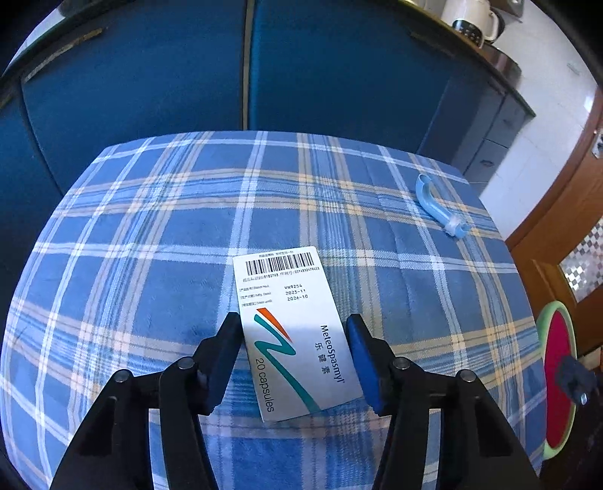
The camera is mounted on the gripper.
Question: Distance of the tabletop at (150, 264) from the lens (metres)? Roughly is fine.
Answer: Looking through the camera, the tabletop at (150, 264) is about 0.14 m away.

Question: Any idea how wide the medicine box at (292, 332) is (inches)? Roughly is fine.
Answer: The true width of the medicine box at (292, 332) is 2 in.

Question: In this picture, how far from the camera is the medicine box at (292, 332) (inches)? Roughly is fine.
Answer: Seen from the camera, the medicine box at (292, 332) lies at a depth of 4 in.

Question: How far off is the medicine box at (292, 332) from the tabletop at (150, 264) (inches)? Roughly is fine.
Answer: Straight-line distance, the tabletop at (150, 264) to the medicine box at (292, 332): 4 in.

